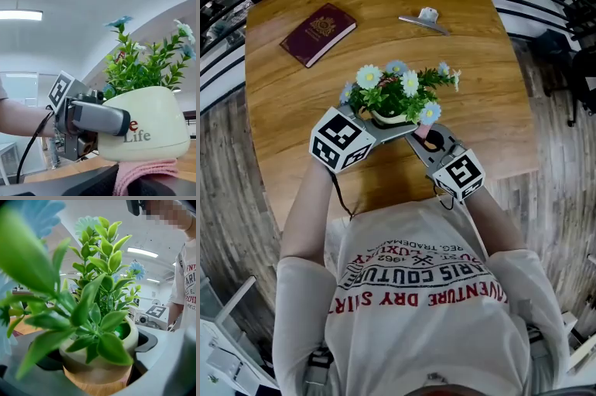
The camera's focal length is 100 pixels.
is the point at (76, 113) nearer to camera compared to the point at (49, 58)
Yep
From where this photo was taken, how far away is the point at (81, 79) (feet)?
Approximately 8.3 feet
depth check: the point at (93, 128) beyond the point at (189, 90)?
Nope
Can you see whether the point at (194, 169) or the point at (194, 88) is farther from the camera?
The point at (194, 88)
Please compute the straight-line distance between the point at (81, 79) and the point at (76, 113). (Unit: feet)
Approximately 8.2 feet
